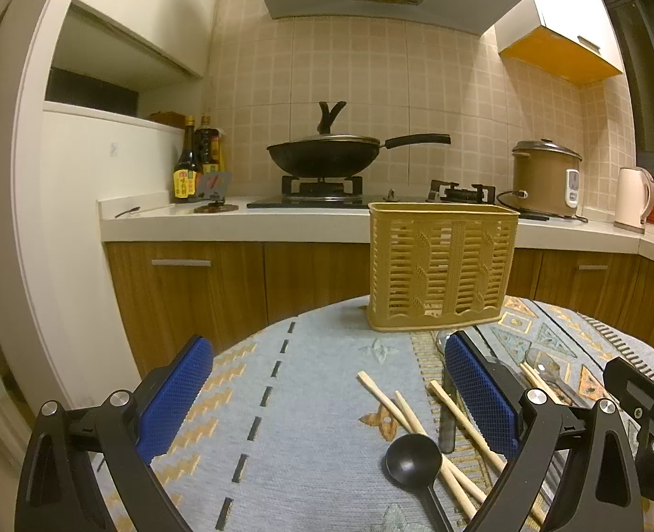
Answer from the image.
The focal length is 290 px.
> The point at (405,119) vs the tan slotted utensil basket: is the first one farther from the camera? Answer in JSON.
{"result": true}
